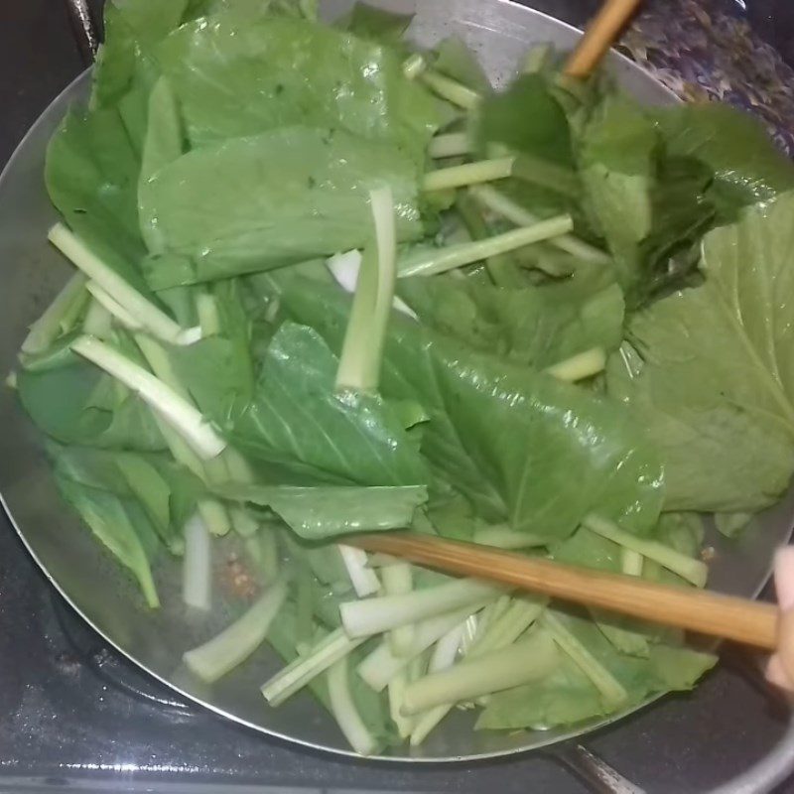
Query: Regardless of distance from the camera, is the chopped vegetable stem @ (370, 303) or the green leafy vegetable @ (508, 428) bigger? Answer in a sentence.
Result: The green leafy vegetable is the larger one.
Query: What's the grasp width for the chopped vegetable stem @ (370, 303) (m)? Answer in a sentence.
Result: It's about 0.013 metres across.
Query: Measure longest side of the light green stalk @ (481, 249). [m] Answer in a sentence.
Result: I'd guess 0.068 metres.
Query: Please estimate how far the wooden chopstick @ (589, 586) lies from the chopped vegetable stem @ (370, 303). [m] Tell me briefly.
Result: Straight line: 0.129 metres.
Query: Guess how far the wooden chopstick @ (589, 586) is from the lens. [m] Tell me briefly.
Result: Approximately 0.477 metres.
